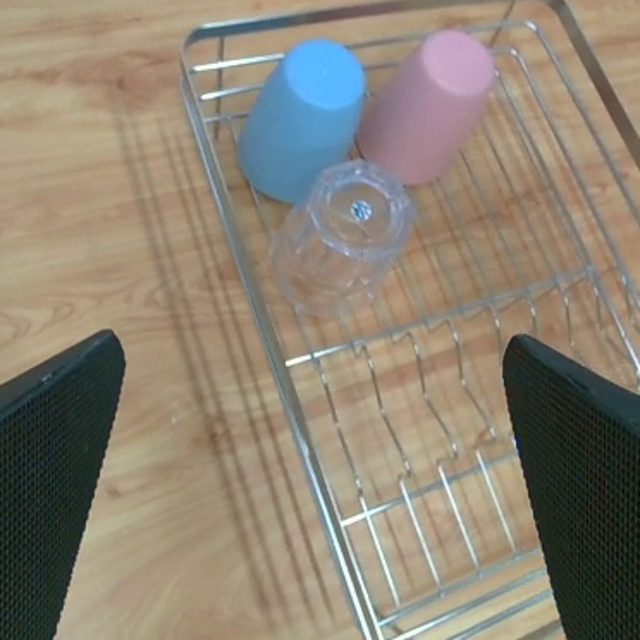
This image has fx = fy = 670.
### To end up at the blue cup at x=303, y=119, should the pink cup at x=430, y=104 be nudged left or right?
Left.

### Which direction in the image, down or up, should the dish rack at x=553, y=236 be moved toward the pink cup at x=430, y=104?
Up.

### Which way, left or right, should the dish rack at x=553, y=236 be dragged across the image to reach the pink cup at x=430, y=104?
Left.

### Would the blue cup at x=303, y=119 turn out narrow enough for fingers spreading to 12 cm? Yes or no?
Yes.

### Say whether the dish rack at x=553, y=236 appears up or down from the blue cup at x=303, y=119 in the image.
Down.

